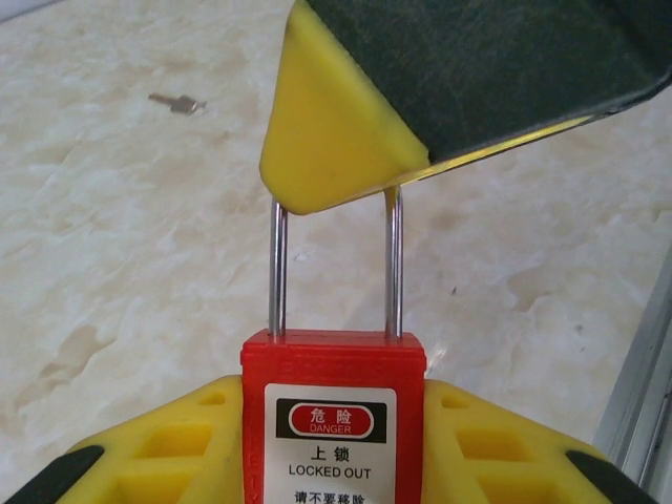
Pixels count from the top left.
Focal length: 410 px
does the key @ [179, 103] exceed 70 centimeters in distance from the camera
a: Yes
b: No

b

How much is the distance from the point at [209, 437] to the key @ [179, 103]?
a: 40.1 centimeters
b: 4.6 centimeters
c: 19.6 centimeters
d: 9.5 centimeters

a

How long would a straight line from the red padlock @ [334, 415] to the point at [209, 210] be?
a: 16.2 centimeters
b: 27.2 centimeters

b

